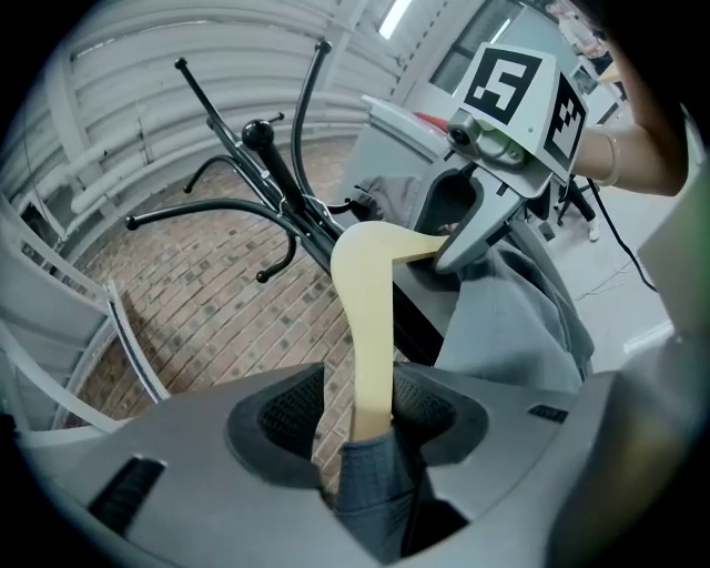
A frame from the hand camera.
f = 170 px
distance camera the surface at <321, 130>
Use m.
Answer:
Roughly 1.306 meters from the viewpoint.
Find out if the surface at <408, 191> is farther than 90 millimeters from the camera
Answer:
yes
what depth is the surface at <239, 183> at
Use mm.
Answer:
About 780 millimeters from the camera.
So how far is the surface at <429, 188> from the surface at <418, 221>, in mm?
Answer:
Straight line: 36 millimeters.
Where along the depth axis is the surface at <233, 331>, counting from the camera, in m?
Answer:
About 0.500 meters from the camera.
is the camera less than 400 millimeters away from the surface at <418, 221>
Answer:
yes
